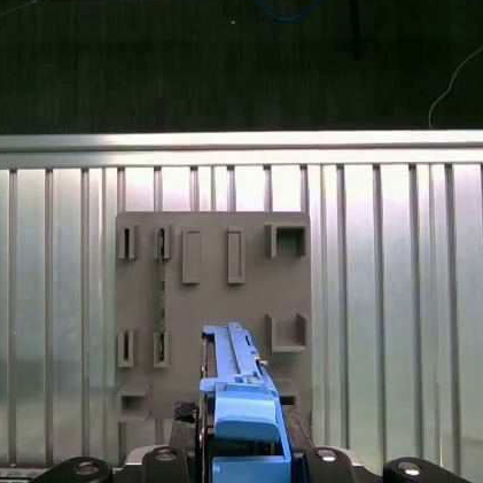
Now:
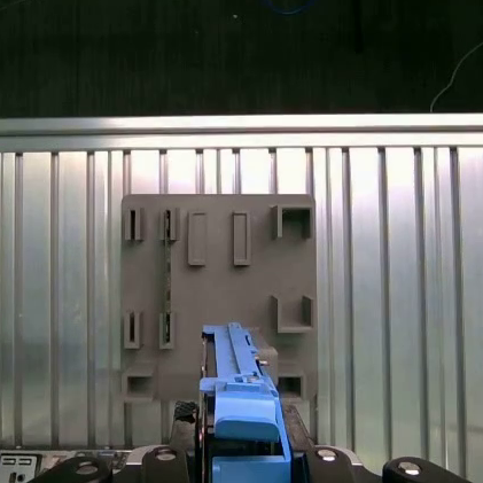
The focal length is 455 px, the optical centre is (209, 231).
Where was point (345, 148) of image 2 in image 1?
[340, 165]
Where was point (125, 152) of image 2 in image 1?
[119, 169]
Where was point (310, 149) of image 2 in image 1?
[304, 166]
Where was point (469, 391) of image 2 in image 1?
[464, 409]
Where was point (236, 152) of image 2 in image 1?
[231, 169]
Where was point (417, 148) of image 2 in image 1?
[412, 165]
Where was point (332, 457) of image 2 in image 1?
on the gripper
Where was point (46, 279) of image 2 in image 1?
[40, 296]
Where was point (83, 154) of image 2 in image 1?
[77, 171]
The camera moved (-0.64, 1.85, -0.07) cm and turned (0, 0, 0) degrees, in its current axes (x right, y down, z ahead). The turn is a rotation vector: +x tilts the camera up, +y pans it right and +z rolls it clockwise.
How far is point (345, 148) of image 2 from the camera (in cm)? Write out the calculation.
In image 1: (340, 165)
Lens distortion: small
Without the rotation = (340, 165) rotated by (0, 0, 0) degrees = (340, 165)
Parallax in y = 165 - 148 = 17 px
Pixels from centre = 165 - 231 = -66 px
Depth = (focal length · move down - pixels from centre · move ahead) / parallax = (455 · 1.85 - (-66) · (-0.07)) / 17 = (841.75 - 4.62) / 17 = 837.13 / 17 = 49.2 cm
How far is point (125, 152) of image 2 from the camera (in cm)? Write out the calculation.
In image 1: (119, 169)
Lens distortion: small
Without the rotation = (119, 169) rotated by (0, 0, 0) degrees = (119, 169)
Parallax in y = 169 - 152 = 17 px
Pixels from centre = 169 - 231 = -62 px
Depth = (focal length · move down - pixels from centre · move ahead) / parallax = (455 · 1.85 - (-62) · (-0.07)) / 17 = (841.75 - 4.34) / 17 = 837.41 / 17 = 49.3 cm
